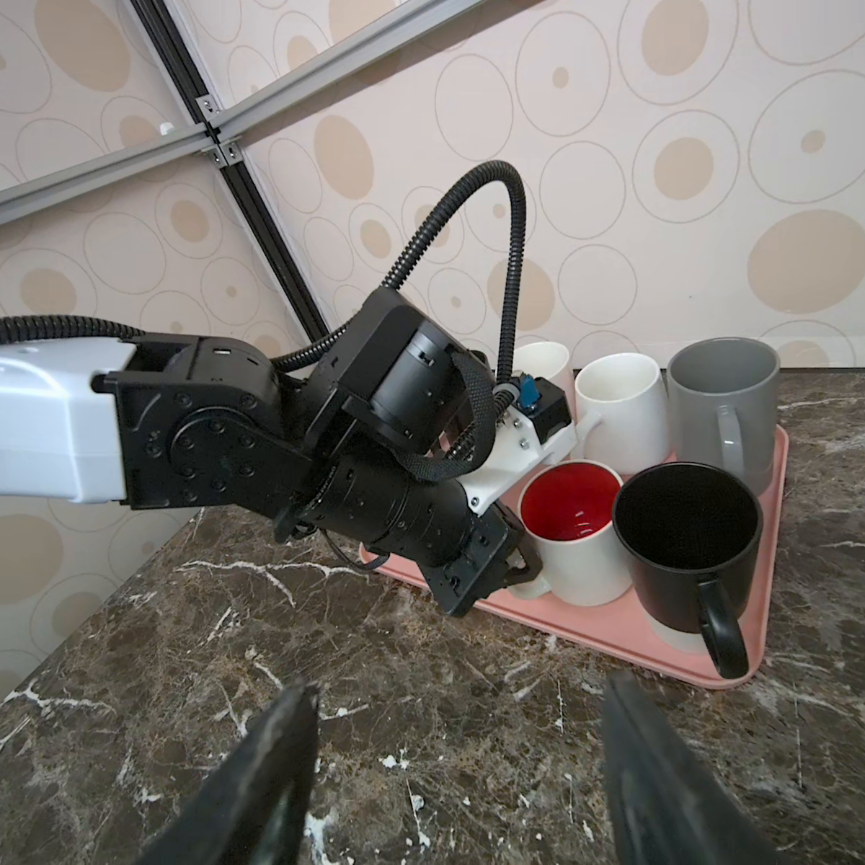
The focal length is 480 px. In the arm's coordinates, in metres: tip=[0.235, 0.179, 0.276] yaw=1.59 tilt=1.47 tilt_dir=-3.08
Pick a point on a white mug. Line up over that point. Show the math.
White mug: pixel (567, 497)
Spot straight below the gripper: below the picture
Error right in the picture ≈ 0.032 m
Error up in the picture ≈ 0.269 m
Picture right, in the arm's axes = (cos(yaw), sin(yaw)) = (cos(1.59), sin(1.59)) = (-0.019, 1.000)
Picture up, in the arm's axes = (-sin(yaw), cos(yaw)) = (-1.000, -0.019)
Move = error right × picture right + error up × picture up = 0.032 × (-0.019, 1.000) + 0.269 × (-1.000, -0.019) = (-0.270, 0.027) m
Goal = tip + move = (0.235, 0.179) + (-0.270, 0.027) = (-0.035, 0.206) m
Distance to move = √((-0.270)² + 0.027²) = 0.271 m
Lined up already (within 0.02 m)? 0.271 ≥ 0.02, so no
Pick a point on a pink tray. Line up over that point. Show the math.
Pink tray: pixel (610, 628)
Spot straight below the gripper: below the picture
Error right in the picture ≈ 0.038 m
Error up in the picture ≈ 0.184 m
Picture right, in the arm's axes = (cos(yaw), sin(yaw)) = (cos(1.59), sin(1.59)) = (-0.019, 1.000)
Picture up, in the arm's axes = (-sin(yaw), cos(yaw)) = (-1.000, -0.019)
Move = error right × picture right + error up × picture up = 0.038 × (-0.019, 1.000) + 0.184 × (-1.000, -0.019) = (-0.185, 0.035) m
Goal = tip + move = (0.235, 0.179) + (-0.185, 0.035) = (0.050, 0.214) m
Distance to move = √((-0.185)² + 0.035²) = 0.188 m
Lined up already (within 0.02 m)? 0.188 ≥ 0.02, so no
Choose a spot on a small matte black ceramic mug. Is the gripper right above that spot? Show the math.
Small matte black ceramic mug: pixel (687, 515)
Spot straight below the gripper: below the picture
Error right in the picture ≈ 0.111 m
Error up in the picture ≈ 0.210 m
Picture right, in the arm's axes = (cos(yaw), sin(yaw)) = (cos(1.59), sin(1.59)) = (-0.019, 1.000)
Picture up, in the arm's axes = (-sin(yaw), cos(yaw)) = (-1.000, -0.019)
Move = error right × picture right + error up × picture up = 0.111 × (-0.019, 1.000) + 0.210 × (-1.000, -0.019) = (-0.212, 0.107) m
Goal = tip + move = (0.235, 0.179) + (-0.212, 0.107) = (0.023, 0.286) m
Distance to move = √((-0.212)² + 0.107²) = 0.237 m
Lined up (within 0.02 m)? 0.237 ≥ 0.02, so no
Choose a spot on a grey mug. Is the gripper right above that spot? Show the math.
Grey mug: pixel (721, 373)
Spot straight below the gripper: below the picture
Error right in the picture ≈ 0.185 m
Error up in the picture ≈ 0.321 m
Picture right, in the arm's axes = (cos(yaw), sin(yaw)) = (cos(1.59), sin(1.59)) = (-0.019, 1.000)
Picture up, in the arm's axes = (-sin(yaw), cos(yaw)) = (-1.000, -0.019)
Move = error right × picture right + error up × picture up = 0.185 × (-0.019, 1.000) + 0.321 × (-1.000, -0.019) = (-0.325, 0.179) m
Goal = tip + move = (0.235, 0.179) + (-0.325, 0.179) = (-0.090, 0.358) m
Distance to move = √((-0.325)² + 0.179²) = 0.371 m
Lined up (within 0.02 m)? 0.371 ≥ 0.02, so no
